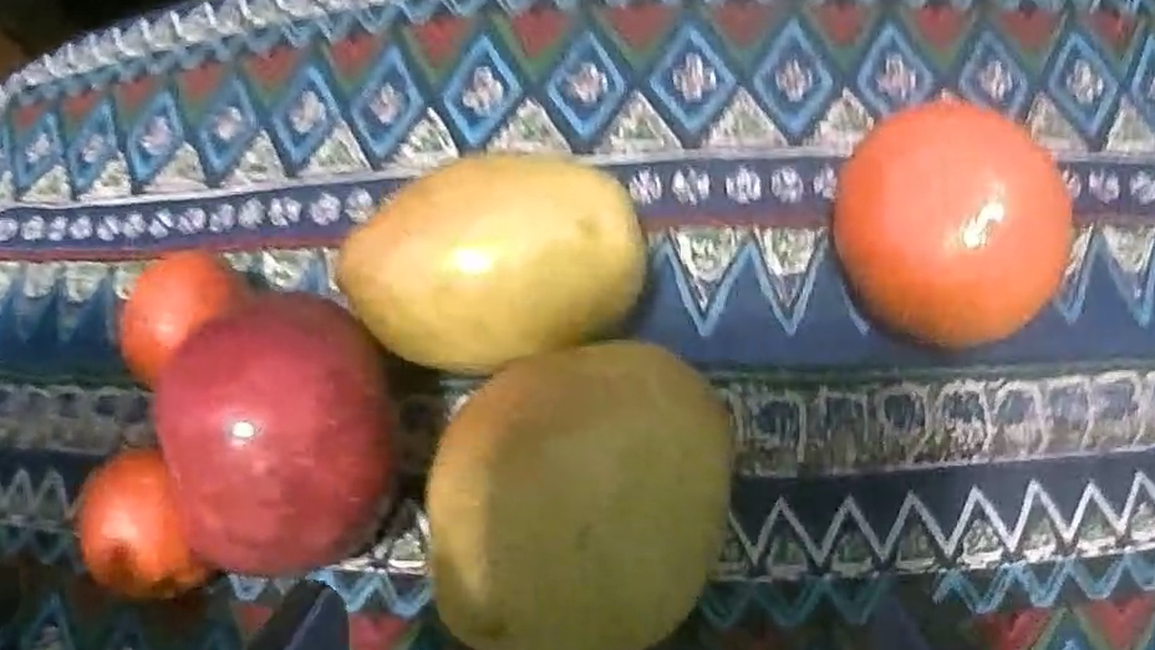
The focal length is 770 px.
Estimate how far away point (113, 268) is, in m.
0.252
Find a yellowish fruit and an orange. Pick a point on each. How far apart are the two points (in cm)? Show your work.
Yellowish fruit: pixel (579, 480), depth: about 15.7 cm
Orange: pixel (952, 216), depth: about 17.0 cm
Difference in the image plane: about 10.8 cm
Depth difference = 17.0 - 15.7 = 1.3 cm
Distance = sqrt(difference in the image plane^2 + depth difference^2) = sqrt(10.8^2 + 1.3^2) = 10.9 cm
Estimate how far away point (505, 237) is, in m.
0.179
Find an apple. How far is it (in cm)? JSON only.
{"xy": [275, 412], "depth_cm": 16.5}
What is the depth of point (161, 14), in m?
0.274
